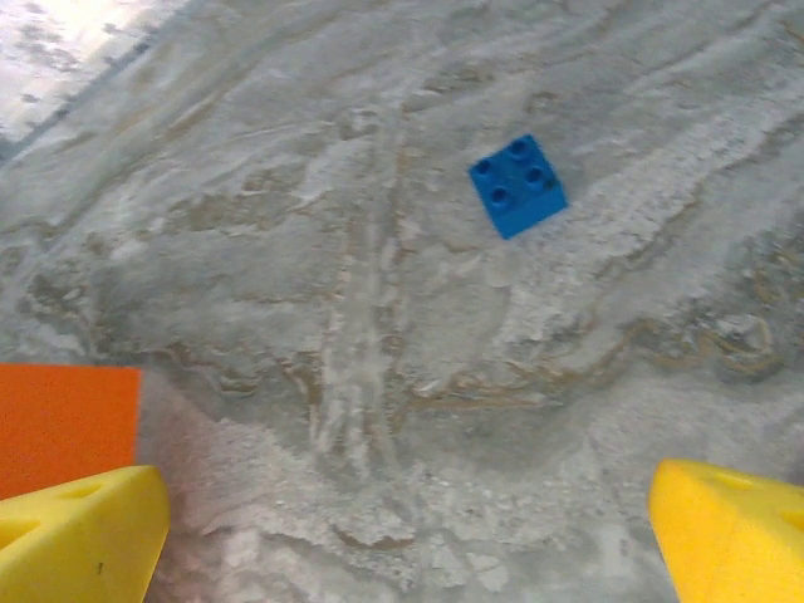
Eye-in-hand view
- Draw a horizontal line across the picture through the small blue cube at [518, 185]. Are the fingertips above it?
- no
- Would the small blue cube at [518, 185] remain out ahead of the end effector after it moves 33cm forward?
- no
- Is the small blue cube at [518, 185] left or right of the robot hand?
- right
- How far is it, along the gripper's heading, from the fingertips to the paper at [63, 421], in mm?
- 108mm
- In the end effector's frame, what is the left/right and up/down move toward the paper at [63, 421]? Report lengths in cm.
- left by 15.6cm; down by 7.2cm
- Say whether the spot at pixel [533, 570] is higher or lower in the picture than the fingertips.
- lower
